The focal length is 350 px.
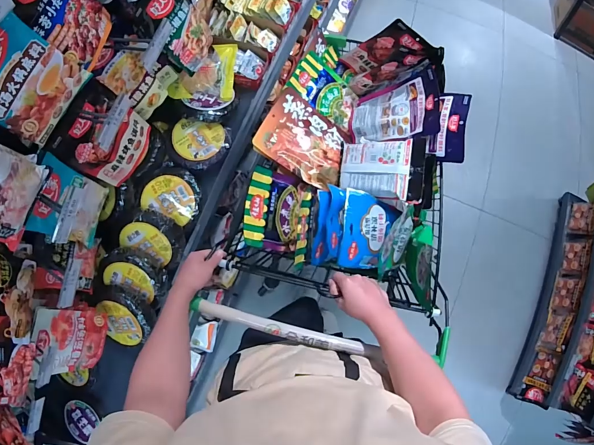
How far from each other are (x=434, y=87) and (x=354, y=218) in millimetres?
396

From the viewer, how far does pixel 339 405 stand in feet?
1.28

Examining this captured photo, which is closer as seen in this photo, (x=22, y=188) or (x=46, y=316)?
(x=22, y=188)

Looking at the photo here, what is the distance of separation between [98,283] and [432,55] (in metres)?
1.16

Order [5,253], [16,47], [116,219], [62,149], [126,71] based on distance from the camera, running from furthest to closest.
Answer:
[116,219]
[126,71]
[62,149]
[5,253]
[16,47]

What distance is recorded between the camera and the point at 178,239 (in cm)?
92.9

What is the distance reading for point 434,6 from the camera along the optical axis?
75.37 inches

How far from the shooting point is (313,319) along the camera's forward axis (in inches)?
37.33

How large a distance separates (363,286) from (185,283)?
1.088ft

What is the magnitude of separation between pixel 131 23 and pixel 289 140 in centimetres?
50.8

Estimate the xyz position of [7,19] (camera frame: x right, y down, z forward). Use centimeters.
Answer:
(-39.2, -27.9, 29.9)

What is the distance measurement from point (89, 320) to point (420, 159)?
0.90m

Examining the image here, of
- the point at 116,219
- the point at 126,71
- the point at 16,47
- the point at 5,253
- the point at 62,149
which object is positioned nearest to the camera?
the point at 16,47

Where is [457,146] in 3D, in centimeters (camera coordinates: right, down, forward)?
(37.7, -17.1, 74.8)

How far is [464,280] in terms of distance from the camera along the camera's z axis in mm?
1528

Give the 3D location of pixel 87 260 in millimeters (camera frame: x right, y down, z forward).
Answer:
(-530, 105, 782)

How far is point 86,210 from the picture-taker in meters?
0.74

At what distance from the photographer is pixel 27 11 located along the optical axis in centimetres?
35.3

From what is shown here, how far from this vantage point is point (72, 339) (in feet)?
2.25

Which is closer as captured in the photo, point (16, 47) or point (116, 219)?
point (16, 47)

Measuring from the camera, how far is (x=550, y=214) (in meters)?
1.64

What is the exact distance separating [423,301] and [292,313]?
0.34m

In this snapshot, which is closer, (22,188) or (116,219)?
(22,188)
